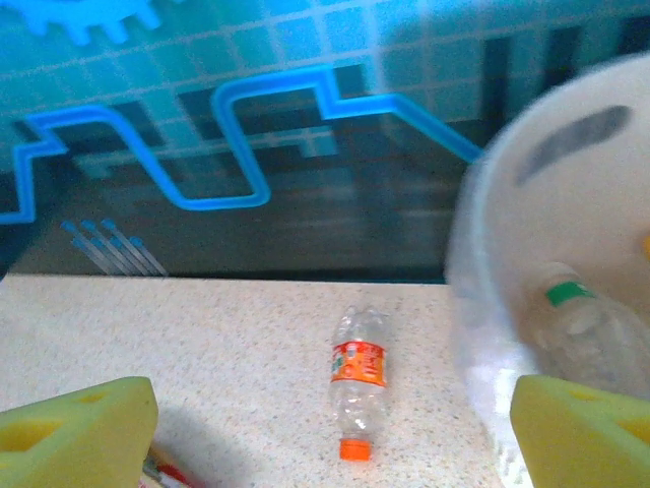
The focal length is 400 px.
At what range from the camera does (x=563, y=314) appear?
299mm

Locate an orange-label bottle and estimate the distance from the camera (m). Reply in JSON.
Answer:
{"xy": [359, 375], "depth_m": 0.403}

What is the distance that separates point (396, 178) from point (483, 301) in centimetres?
25.3

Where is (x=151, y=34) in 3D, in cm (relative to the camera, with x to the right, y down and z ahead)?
(-14.2, -17.3, 31.9)

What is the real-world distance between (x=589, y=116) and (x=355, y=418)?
32.3 centimetres

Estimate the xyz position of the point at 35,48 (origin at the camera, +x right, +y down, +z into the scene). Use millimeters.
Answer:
(-257, -176, 347)

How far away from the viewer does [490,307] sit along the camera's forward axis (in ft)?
0.512

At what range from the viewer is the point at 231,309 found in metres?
0.561

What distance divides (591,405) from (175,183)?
1.495 feet

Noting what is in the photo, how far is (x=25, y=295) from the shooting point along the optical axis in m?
0.690

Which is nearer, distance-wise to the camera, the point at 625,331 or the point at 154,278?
the point at 625,331

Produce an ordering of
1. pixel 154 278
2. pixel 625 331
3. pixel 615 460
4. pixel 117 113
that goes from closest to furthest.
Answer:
pixel 615 460 < pixel 625 331 < pixel 117 113 < pixel 154 278

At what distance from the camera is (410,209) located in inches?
16.81

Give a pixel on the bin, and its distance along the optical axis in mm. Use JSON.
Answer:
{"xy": [488, 336], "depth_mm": 155}

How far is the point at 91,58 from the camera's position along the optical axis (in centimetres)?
34.6

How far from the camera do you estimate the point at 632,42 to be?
26.5 cm

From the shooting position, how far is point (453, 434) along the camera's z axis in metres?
0.397

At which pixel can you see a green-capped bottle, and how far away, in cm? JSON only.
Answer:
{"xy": [584, 325], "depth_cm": 31.0}

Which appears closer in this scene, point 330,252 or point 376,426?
point 376,426

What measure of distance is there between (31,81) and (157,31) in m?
0.160
